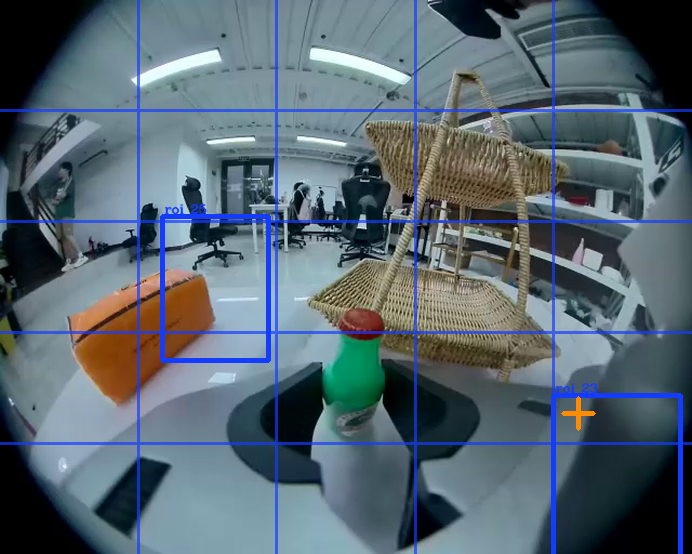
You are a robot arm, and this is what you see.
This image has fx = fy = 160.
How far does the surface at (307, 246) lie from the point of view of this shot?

3.19 meters from the camera.

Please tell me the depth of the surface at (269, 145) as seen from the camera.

The camera is 3.39 meters from the surface at (269, 145).

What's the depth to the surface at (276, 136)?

The depth is 3.26 meters.

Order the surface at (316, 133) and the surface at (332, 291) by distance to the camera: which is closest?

The surface at (332, 291) sits closer.

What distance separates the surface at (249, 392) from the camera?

It's 0.11 meters away.

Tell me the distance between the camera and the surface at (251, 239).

Approximately 3.61 meters.

